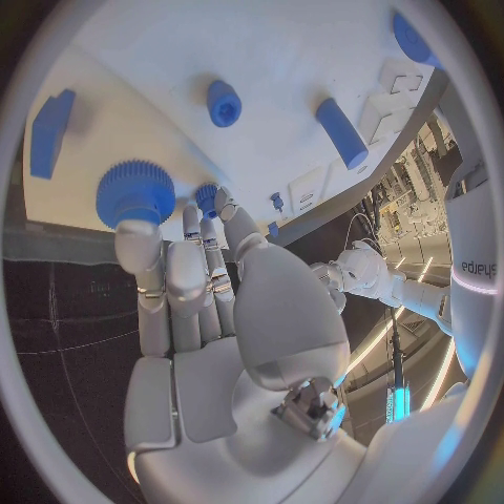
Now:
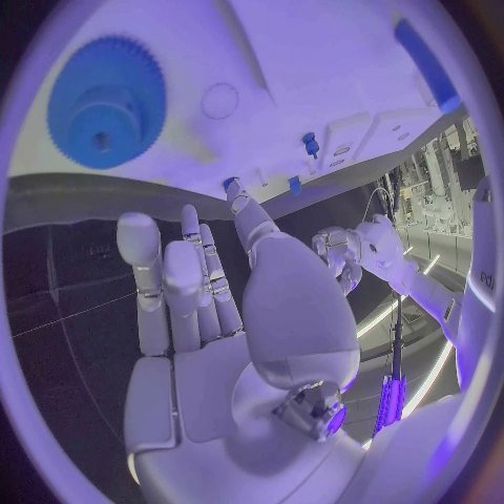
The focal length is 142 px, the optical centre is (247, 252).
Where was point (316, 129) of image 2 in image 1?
[280, 189]
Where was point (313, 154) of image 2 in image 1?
[279, 209]
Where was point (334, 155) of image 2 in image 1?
[301, 202]
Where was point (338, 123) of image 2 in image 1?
[296, 181]
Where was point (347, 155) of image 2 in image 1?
[313, 199]
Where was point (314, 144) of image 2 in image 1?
[279, 201]
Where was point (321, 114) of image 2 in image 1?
[280, 180]
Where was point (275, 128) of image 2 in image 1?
[247, 197]
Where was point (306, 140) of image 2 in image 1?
[273, 198]
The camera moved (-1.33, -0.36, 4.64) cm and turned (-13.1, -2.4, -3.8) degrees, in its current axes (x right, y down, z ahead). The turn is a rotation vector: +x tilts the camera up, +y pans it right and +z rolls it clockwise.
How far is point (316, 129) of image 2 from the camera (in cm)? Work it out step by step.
In image 1: (280, 189)
Lens distortion: too large to triangulate
Depth ≈ 11.4 cm
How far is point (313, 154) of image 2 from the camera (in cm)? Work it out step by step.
In image 1: (279, 209)
Lens distortion: too large to triangulate
Depth ≈ 12.6 cm
